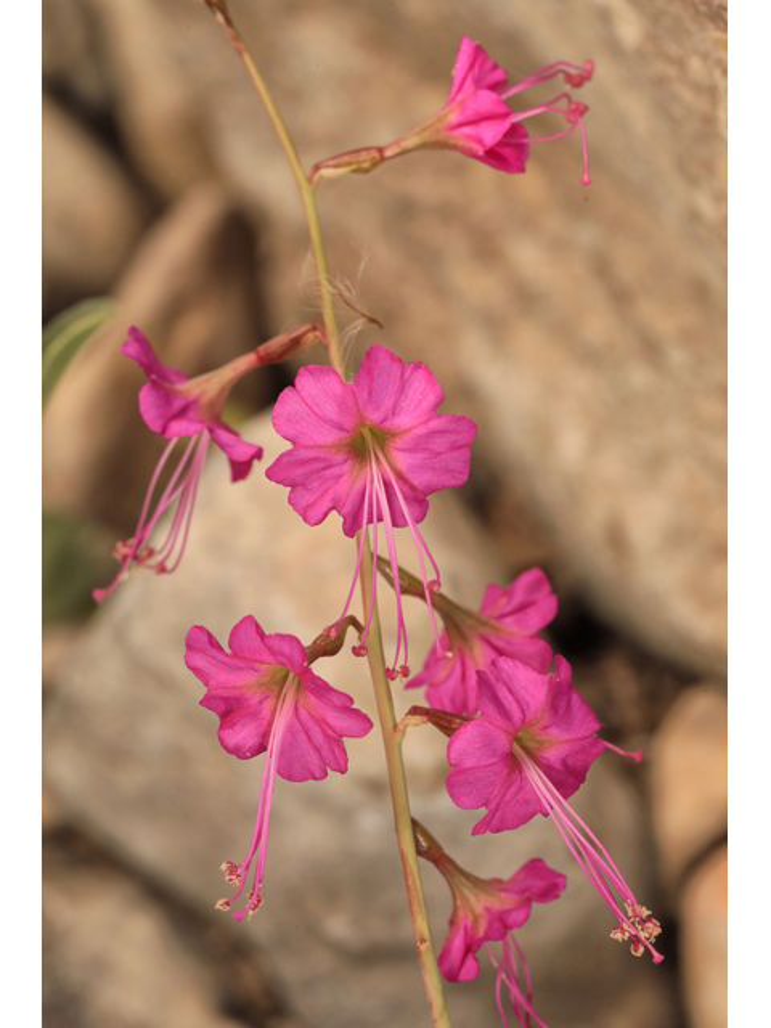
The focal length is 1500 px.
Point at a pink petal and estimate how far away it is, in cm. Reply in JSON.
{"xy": [395, 391], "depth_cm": 7.1}
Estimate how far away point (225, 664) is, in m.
0.074
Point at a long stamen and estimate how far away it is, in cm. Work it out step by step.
Location: (264, 810)
Opposite edges: (238, 919), (293, 675)
Span in the image = √((293 − 238)² + (919 − 675)²) = 250 px
Physical span ≈ 1.3 cm
Distance from the camera = focal length × physical span / span in the image = 1500 × 1.3 / 250 = 7.8 cm
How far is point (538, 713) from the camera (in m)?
0.072
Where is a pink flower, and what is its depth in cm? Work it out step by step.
Location: (371, 458)
Opposite edges: (365, 355), (407, 673)
Span in the image = √((407 − 365)² + (673 − 355)²) = 321 px
Physical span ≈ 1.5 cm
Distance from the camera = focal length × physical span / span in the image = 1500 × 1.5 / 321 = 7.0 cm
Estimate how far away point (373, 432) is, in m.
0.073
